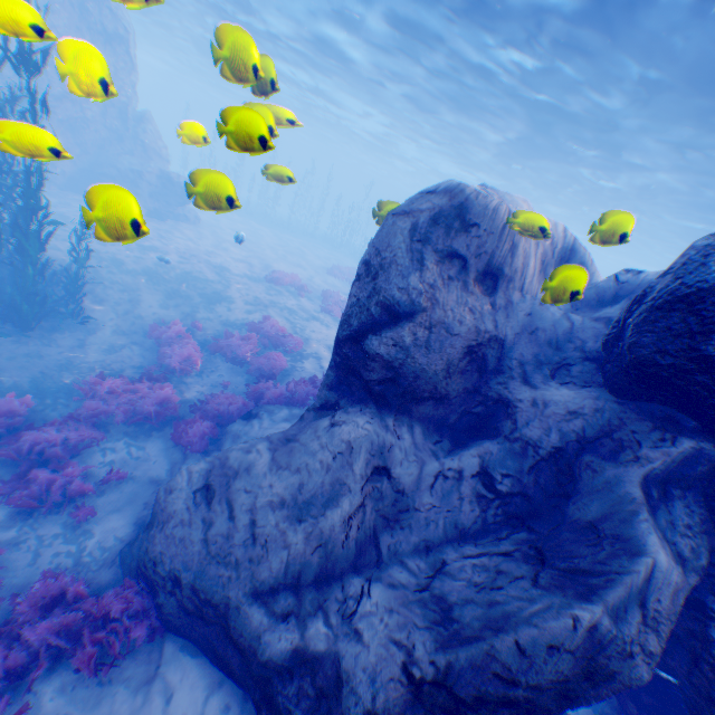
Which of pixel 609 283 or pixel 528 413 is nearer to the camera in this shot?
pixel 528 413

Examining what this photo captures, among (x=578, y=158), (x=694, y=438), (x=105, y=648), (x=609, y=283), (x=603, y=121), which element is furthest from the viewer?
(x=578, y=158)

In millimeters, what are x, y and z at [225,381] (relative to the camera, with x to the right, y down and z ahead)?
(-4279, 776, 11555)

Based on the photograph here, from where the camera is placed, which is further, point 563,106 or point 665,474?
point 563,106

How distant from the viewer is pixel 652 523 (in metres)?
3.92

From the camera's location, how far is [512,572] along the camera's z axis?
4.28 metres

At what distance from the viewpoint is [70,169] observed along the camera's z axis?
2108cm

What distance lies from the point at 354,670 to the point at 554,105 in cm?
2163

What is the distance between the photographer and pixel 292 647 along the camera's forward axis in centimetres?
441

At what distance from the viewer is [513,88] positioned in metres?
16.5

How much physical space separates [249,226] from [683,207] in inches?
1324

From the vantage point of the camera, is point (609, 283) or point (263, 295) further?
point (263, 295)

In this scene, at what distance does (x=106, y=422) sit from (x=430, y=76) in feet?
71.0

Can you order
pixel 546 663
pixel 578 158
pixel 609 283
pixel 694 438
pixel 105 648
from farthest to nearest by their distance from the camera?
pixel 578 158 → pixel 609 283 → pixel 105 648 → pixel 694 438 → pixel 546 663

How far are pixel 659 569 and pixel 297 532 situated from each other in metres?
4.06

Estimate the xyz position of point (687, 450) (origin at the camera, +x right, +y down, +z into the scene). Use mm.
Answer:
(3737, 1056, 4047)

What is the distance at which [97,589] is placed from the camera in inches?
245

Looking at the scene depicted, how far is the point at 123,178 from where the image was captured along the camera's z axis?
2205 centimetres

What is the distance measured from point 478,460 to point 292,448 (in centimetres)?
295

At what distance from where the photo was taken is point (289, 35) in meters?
21.0

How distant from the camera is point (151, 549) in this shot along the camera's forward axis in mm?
5695

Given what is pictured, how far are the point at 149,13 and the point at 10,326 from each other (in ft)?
107

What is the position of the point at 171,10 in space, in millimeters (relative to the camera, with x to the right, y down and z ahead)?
(-13227, -24667, 25422)
